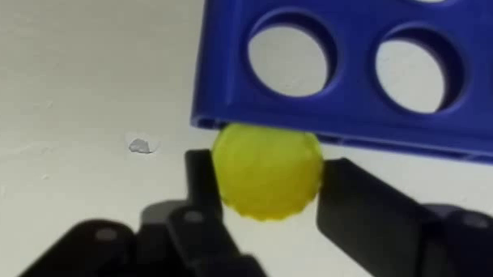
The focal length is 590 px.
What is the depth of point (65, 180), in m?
0.357
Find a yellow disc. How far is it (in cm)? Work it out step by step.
Pixel: (269, 159)
Edges: (259, 218), (271, 128)
Size in the image = sqrt((271 - 259)^2 + (218 - 128)^2) = 91 px
Real size: about 2.4 cm
Distance from the camera = focal length * real size / size in the image = 590 * 2.4 / 91 = 15.6 cm
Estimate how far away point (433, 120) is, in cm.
15.6
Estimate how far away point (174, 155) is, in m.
0.363
